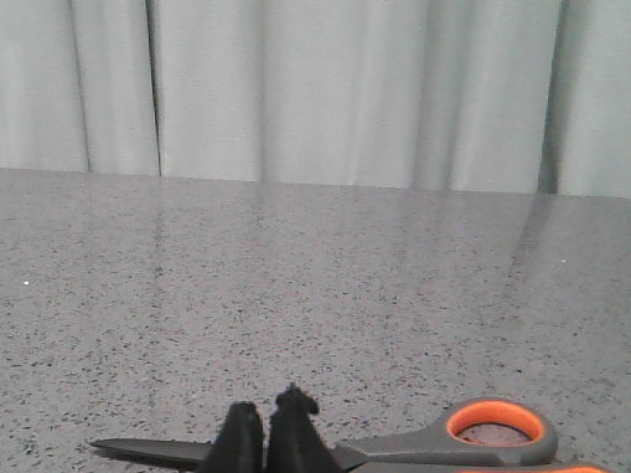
The left/right gap between the gripper fingers and the whole scissors at x=453, y=466 measures 0.07 metres to the right.
The fingertips would come level with the whole scissors at x=453, y=466 after a forward move of 0.09 metres.
To point straight at the whole scissors at x=453, y=466, the robot's hand shifts in its camera picture down.
